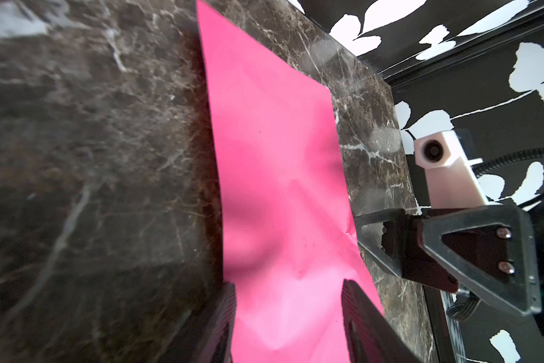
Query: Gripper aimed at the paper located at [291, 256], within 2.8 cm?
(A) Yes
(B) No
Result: A
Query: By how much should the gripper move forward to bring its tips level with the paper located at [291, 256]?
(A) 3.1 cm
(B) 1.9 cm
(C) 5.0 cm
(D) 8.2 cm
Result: A
